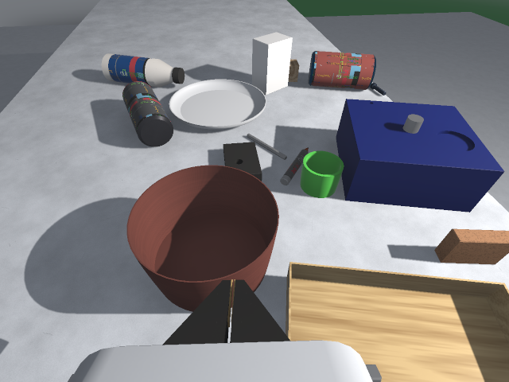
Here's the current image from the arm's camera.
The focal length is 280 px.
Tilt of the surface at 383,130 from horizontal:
0°
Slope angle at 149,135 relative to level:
90°
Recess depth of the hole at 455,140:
0.4 cm
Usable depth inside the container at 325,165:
3.5 cm
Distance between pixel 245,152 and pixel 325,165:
11.5 cm
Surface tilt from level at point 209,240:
0°
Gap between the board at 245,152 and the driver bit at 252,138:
1.4 cm
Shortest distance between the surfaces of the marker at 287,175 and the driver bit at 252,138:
1.4 cm
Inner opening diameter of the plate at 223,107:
17.1 cm
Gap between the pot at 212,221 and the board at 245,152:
4.9 cm
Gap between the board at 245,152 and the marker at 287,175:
2.5 cm
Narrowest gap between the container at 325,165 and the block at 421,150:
0.9 cm
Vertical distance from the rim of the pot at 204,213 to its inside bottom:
7.0 cm
